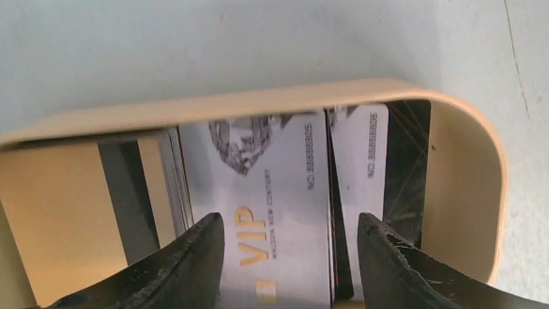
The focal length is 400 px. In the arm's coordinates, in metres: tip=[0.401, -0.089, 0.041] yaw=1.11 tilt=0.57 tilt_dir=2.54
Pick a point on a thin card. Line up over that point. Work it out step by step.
Thin card: pixel (254, 157)
Going straight down, the gripper lands at: (288, 214)
Offset right in the picture ≈ -0.012 m
Offset up in the picture ≈ 0.023 m
Picture right, in the arm's axes = (cos(yaw), sin(yaw)) = (cos(1.11), sin(1.11)) = (0.445, 0.896)
Picture up, in the arm's axes = (-sin(yaw), cos(yaw)) = (-0.896, 0.445)
Move = offset right · picture right + offset up · picture up = -0.012 · (0.445, 0.896) + 0.023 · (-0.896, 0.445) = (-0.026, -0.001) m
Target = tip + move = (0.401, -0.089) + (-0.026, -0.001) = (0.375, -0.090) m
Distance to move = √((-0.026)² + (-0.001)²) = 0.026 m
Lined up before moving (within 0.02 m)? 0.026 ≥ 0.02, so no
